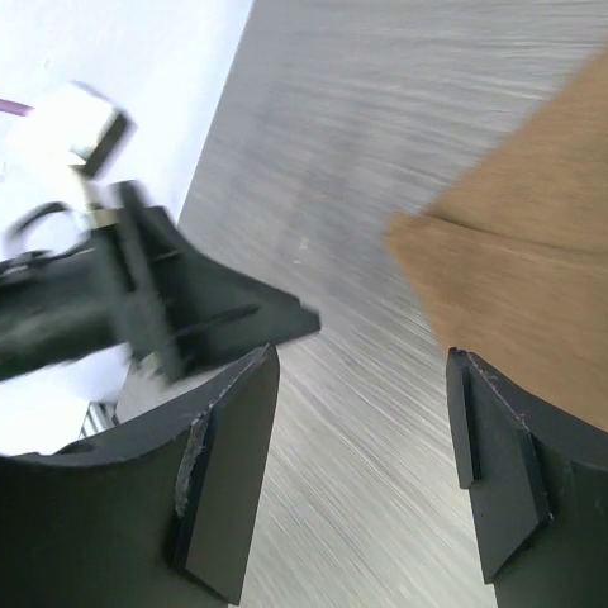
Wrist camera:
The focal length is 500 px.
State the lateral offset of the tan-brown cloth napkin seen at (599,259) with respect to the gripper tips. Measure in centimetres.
right: 12.2

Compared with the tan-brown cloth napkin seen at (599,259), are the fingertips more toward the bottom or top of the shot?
bottom

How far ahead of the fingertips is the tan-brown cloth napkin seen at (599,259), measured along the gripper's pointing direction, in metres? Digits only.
0.103

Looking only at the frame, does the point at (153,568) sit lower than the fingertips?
yes

